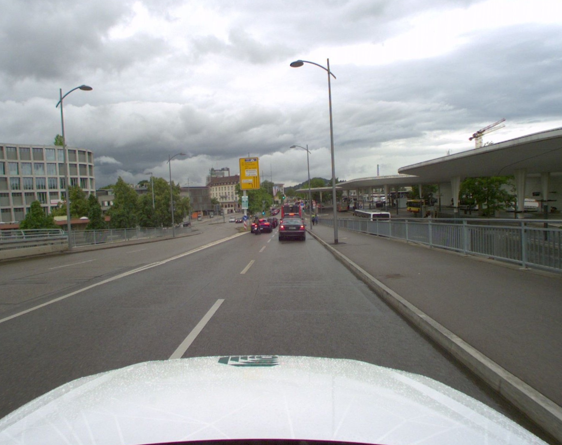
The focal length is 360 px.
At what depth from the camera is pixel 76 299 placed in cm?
655

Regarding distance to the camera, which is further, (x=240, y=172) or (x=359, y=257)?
(x=240, y=172)

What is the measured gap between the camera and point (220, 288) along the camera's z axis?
7.53 m

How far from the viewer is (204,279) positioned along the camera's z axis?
8693 mm

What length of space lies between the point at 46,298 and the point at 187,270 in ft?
12.9

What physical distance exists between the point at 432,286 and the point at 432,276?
96cm

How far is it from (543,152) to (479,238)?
10.7m

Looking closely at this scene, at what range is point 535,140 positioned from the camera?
51.3 ft

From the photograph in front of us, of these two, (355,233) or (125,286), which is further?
(355,233)

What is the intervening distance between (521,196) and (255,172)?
26.0 meters

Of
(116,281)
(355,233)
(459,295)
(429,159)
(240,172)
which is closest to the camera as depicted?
(459,295)

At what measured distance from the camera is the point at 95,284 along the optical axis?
788 centimetres

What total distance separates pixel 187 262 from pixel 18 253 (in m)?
8.24

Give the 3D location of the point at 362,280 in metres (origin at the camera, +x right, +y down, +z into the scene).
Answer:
(1.82, 1.32, 8.70)

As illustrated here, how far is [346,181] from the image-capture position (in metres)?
63.1

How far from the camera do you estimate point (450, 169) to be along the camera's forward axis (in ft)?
90.5

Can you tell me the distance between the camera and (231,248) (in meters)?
17.0

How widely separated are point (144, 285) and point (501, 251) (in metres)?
8.01

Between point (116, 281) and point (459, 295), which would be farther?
point (116, 281)

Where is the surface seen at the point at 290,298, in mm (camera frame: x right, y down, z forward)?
(143, 1385, 6846)

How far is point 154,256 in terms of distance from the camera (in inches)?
573

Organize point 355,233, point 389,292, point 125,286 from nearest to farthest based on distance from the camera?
1. point 389,292
2. point 125,286
3. point 355,233

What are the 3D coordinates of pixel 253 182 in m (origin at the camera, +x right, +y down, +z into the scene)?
(-3.50, -4.64, 43.09)
